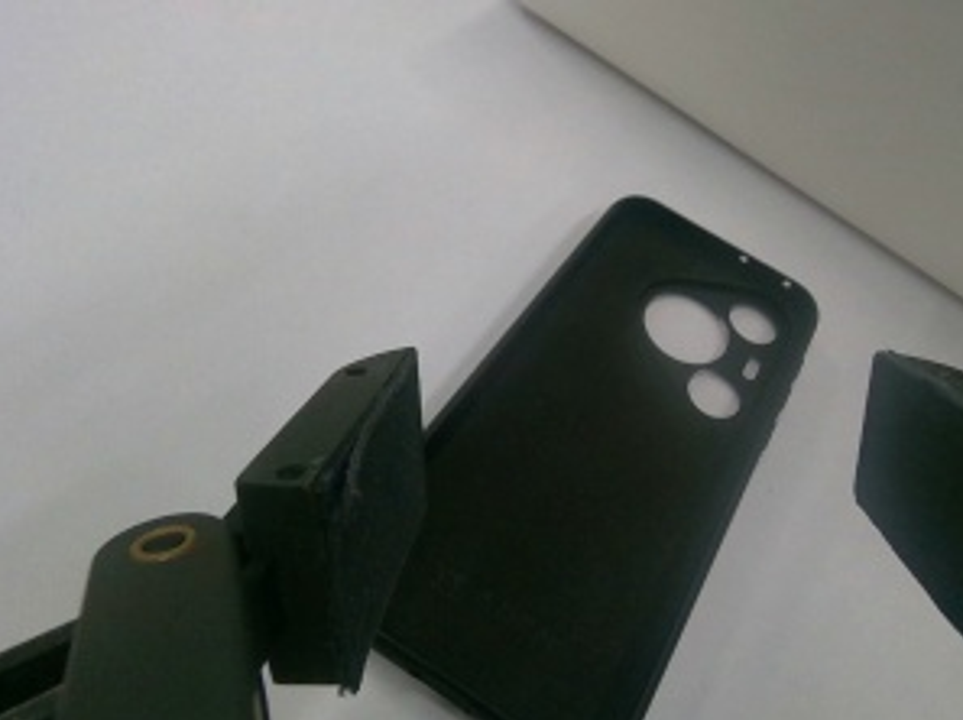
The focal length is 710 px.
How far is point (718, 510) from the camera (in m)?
0.192
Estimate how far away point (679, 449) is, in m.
0.200
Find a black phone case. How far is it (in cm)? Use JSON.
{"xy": [588, 478], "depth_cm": 18.7}
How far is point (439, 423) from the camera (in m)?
0.184
